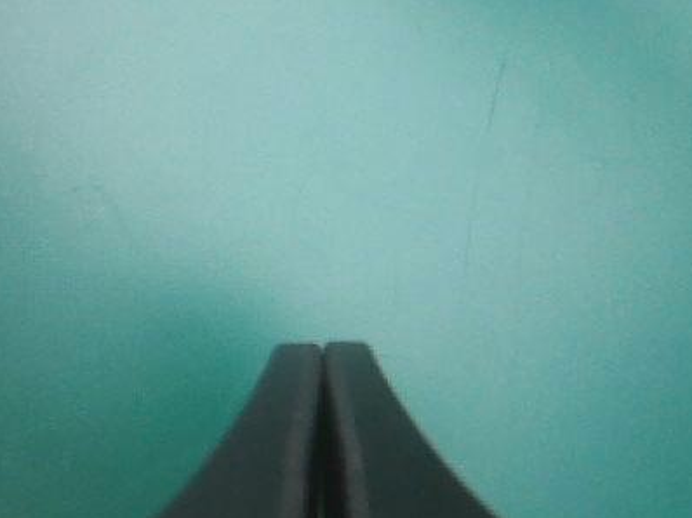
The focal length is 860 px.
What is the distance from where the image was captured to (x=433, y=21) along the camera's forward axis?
23.4 cm

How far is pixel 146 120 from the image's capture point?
22.2 centimetres

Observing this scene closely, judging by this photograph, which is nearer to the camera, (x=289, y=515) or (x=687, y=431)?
(x=289, y=515)

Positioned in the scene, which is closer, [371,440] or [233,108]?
[371,440]

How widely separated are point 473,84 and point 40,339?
13.2 cm

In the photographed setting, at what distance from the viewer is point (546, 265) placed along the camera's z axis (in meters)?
0.23

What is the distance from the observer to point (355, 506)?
0.08 metres

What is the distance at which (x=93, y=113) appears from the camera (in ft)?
0.72

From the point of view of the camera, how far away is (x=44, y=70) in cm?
21.8

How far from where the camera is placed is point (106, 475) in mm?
215

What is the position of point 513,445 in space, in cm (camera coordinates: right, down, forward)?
(4.3, 4.8, 23.0)

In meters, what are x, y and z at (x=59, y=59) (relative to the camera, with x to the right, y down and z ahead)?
(-0.075, -0.052, 0.219)

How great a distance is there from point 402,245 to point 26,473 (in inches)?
4.27

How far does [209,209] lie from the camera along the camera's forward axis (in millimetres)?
223

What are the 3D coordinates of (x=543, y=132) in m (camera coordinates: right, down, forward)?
(0.054, -0.035, 0.237)

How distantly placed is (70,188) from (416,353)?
99 mm

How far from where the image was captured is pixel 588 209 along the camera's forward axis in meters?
0.24

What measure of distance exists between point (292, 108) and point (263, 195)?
0.03m

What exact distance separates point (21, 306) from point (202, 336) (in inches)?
1.78

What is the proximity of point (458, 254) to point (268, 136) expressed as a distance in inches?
2.35

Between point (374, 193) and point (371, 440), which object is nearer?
point (371, 440)
